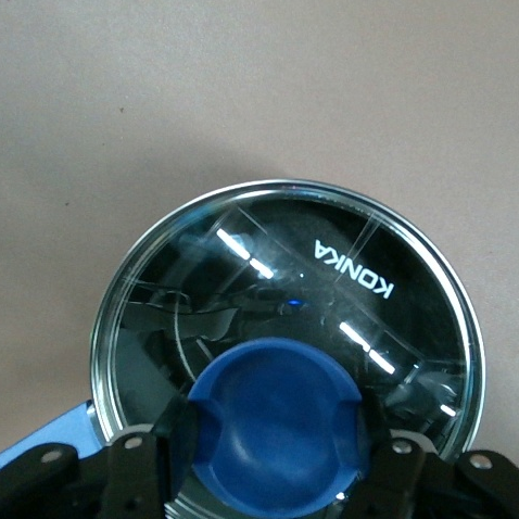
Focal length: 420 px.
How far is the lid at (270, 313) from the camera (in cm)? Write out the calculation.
Actual size ≈ 15.8 cm
Opposite edges: (102, 303), (477, 326)
Size in the image = √((477 − 102)² + (326 − 303)²) = 376 px
Depth = focal length × actual size / size in the image = 420 × 15.8 / 376 = 17.6 cm
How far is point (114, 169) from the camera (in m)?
0.26
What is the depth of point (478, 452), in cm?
10.8
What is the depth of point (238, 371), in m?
0.14
